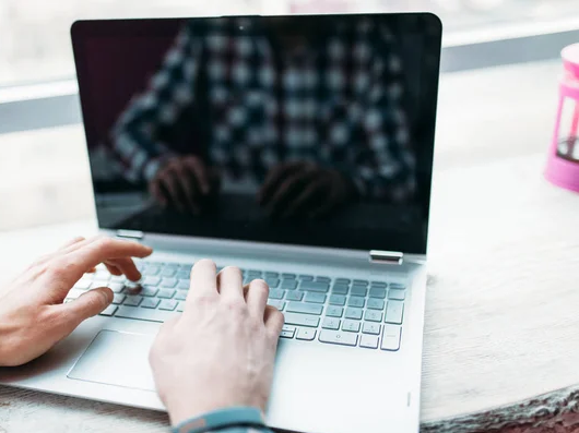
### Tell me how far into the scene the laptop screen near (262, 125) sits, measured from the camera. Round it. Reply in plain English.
The distance from the camera to the laptop screen near (262, 125) is 89 cm.

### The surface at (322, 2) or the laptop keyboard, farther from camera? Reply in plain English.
In terms of distance to the camera, between the surface at (322, 2) and the laptop keyboard the larger belongs to the surface at (322, 2).

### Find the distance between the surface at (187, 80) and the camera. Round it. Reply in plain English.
In camera coordinates, the surface at (187, 80) has a depth of 90 cm.

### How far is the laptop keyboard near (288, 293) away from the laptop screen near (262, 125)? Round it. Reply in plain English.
The real-world distance between the laptop keyboard near (288, 293) and the laptop screen near (262, 125) is approximately 18 cm.

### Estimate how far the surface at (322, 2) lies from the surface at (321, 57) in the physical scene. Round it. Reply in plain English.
A string stretched from the surface at (321, 57) to the surface at (322, 2) would measure 32 cm.

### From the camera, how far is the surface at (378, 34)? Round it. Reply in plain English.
The surface at (378, 34) lies at roughly 83 cm from the camera.

